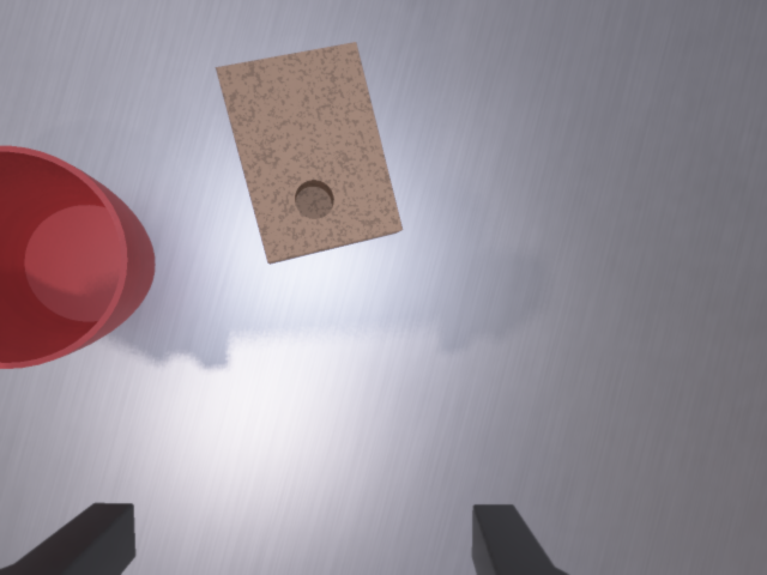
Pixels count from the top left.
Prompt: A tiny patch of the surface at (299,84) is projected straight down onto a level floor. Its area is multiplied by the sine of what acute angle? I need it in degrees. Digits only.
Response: 90

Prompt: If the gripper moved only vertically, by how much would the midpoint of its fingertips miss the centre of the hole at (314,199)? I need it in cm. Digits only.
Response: 8.9

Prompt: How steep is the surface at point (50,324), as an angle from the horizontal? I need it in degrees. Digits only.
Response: 78

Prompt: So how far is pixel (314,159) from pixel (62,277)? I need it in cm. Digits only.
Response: 10.8

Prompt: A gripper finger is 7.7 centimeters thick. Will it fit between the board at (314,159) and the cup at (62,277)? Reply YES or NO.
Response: NO.

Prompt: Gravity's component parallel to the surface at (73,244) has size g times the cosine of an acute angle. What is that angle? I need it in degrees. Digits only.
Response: 90

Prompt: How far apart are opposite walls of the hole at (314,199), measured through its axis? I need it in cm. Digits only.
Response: 1.6

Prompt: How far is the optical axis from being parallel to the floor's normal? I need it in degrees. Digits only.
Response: 10

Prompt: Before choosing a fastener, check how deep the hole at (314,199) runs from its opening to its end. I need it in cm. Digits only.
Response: 1.5

